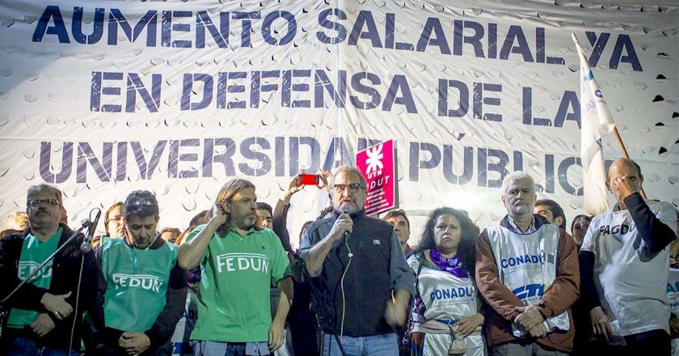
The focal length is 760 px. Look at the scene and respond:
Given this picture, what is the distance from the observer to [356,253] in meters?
3.77

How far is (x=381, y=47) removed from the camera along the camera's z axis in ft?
19.5

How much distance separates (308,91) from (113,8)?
1.73m

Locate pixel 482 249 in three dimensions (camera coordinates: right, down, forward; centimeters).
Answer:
(76, 38, 403)

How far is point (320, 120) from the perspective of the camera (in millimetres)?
5703

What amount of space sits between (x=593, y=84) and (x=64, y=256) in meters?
3.57

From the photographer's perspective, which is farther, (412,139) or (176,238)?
(412,139)

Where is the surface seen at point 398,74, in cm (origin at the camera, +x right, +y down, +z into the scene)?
(46, -81, 589)

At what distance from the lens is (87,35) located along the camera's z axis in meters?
5.96

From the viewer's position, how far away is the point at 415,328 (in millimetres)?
4000

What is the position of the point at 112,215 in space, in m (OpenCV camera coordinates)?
(-1.45, 0.24, 4.83)

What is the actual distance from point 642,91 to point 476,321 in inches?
124

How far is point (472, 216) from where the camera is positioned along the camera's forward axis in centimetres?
565

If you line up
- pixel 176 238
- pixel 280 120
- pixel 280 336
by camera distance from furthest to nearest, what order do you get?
pixel 280 120
pixel 176 238
pixel 280 336

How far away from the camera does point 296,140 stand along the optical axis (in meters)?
5.66

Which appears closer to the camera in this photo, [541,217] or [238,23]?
[541,217]

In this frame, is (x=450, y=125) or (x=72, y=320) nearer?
(x=72, y=320)

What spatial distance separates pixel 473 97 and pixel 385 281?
2587 millimetres

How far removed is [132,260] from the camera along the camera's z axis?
3.78 meters

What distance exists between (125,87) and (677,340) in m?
4.23

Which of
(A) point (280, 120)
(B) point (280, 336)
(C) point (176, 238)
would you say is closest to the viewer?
(B) point (280, 336)

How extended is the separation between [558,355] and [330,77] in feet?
9.36

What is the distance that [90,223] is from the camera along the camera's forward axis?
364 centimetres
